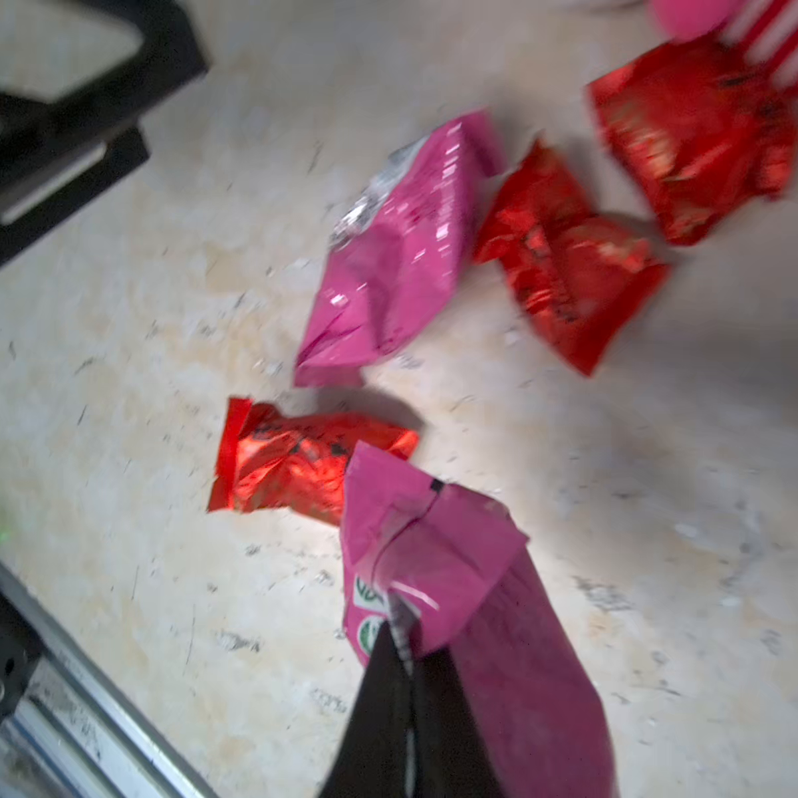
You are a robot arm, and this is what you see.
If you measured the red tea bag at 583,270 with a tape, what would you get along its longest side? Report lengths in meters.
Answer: 0.071 m
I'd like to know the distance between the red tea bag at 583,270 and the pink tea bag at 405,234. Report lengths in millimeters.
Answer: 75 mm
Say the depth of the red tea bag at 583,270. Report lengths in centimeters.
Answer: 18.5 cm
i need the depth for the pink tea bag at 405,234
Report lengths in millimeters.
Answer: 193 mm
